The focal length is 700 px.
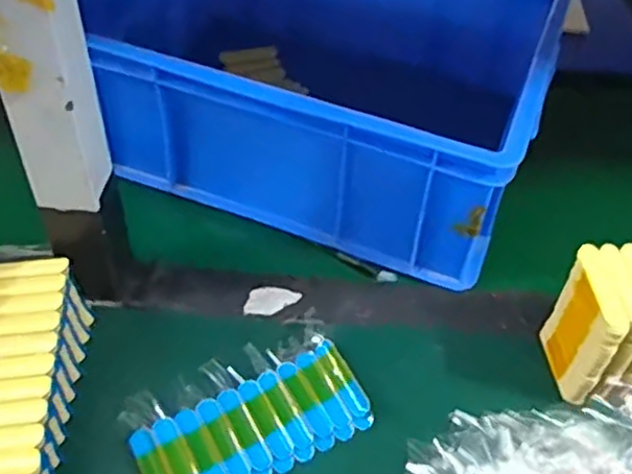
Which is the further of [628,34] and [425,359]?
[628,34]

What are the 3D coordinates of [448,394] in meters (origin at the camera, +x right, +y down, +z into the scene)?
(0.095, 0.112, 0.501)

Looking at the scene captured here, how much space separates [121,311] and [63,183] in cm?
12.7

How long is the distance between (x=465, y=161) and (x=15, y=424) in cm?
32.6

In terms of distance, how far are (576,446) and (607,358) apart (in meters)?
0.06

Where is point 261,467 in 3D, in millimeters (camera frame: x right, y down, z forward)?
(-35, 148, 457)

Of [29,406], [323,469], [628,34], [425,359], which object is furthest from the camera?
[628,34]

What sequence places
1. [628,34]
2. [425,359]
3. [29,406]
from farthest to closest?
1. [628,34]
2. [425,359]
3. [29,406]

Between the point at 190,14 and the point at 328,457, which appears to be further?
the point at 190,14

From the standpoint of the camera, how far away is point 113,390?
49.0 cm

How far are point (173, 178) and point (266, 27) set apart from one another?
266 millimetres

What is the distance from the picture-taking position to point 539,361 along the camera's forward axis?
20.70 inches

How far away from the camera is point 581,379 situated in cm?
47.9

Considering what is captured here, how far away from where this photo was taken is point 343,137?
1.658 feet

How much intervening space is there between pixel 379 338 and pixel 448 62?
1.296 feet

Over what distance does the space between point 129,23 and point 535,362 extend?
49.0cm

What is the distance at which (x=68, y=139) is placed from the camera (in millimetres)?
429

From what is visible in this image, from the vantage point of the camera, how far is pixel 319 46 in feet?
2.69

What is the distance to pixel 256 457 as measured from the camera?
1.508 feet

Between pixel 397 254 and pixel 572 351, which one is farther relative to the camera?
pixel 397 254

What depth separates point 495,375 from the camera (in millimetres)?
516

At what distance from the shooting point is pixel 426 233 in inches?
21.16

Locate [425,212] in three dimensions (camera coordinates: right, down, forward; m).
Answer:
(0.083, -0.019, 0.521)
